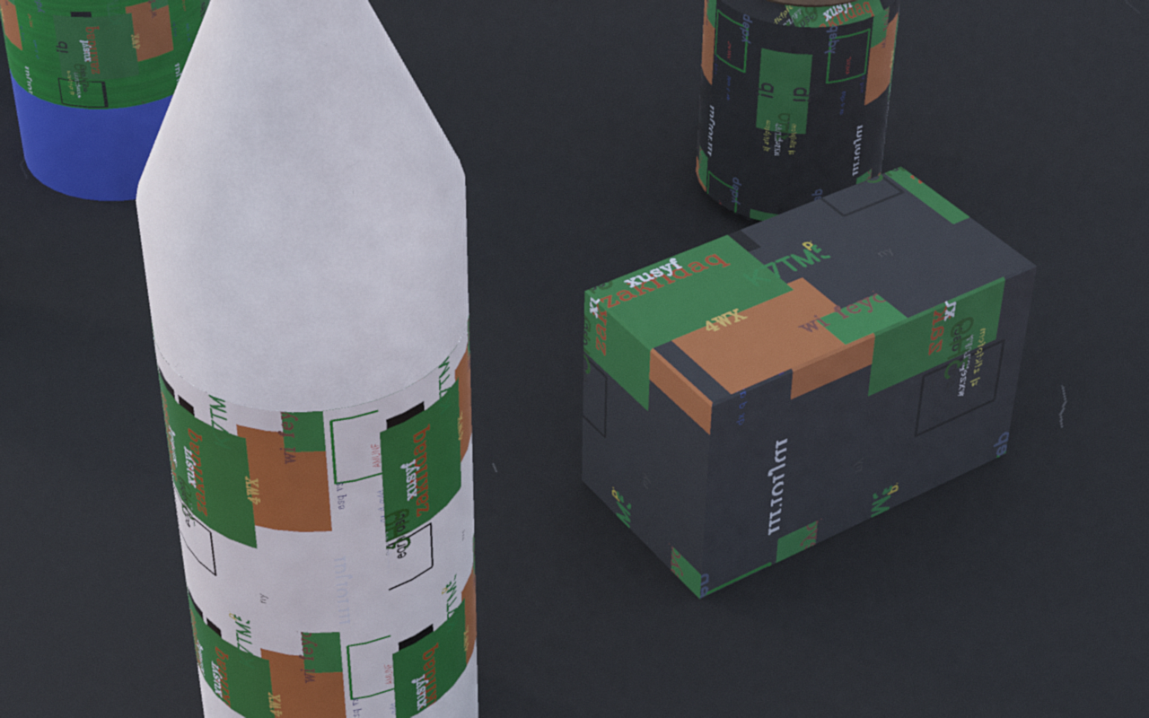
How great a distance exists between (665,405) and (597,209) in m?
0.20

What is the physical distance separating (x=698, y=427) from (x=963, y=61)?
336 mm

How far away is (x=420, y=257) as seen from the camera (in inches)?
20.37

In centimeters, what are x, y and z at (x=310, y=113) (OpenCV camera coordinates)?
(-5.7, -5.3, 49.7)

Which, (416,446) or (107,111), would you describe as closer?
(416,446)

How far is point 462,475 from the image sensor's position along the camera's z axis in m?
0.58

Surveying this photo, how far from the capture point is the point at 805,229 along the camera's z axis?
712 millimetres

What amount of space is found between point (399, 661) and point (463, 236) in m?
0.12

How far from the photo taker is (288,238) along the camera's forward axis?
0.50 metres

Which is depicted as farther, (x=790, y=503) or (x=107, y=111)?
(x=107, y=111)

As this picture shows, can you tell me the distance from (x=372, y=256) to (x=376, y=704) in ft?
0.46

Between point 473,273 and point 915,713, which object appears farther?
point 473,273

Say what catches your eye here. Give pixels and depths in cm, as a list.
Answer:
- box [801, 376]: 66.2 cm

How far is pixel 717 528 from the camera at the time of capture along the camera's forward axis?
0.68 m

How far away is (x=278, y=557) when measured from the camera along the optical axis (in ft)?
1.83

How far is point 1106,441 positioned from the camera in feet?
2.47

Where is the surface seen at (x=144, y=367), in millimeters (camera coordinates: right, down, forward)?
(-145, 3, 778)

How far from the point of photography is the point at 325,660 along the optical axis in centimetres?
58.0
